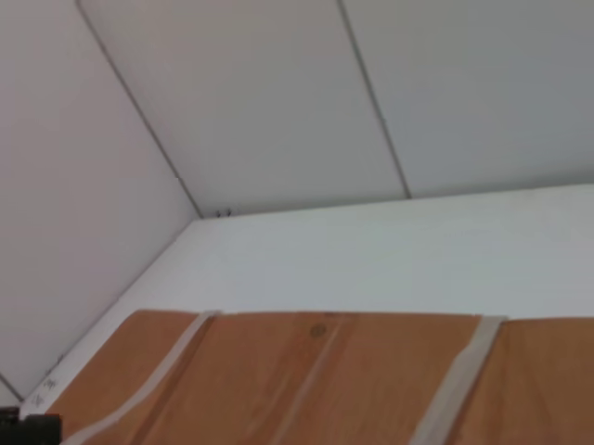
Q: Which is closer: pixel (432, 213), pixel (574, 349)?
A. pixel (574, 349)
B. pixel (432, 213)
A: A
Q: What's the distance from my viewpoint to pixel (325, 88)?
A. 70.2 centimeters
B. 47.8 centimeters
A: A
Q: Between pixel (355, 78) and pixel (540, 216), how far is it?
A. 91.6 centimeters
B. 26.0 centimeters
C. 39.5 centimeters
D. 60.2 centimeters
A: B
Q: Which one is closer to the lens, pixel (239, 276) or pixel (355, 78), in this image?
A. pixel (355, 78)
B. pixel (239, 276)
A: A
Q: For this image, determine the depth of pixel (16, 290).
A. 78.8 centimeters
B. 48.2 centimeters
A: A
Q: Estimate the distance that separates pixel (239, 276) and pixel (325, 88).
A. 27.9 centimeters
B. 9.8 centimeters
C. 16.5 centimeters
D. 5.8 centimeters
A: A
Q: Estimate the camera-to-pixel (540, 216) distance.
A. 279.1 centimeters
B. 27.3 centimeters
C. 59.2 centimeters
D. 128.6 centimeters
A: C
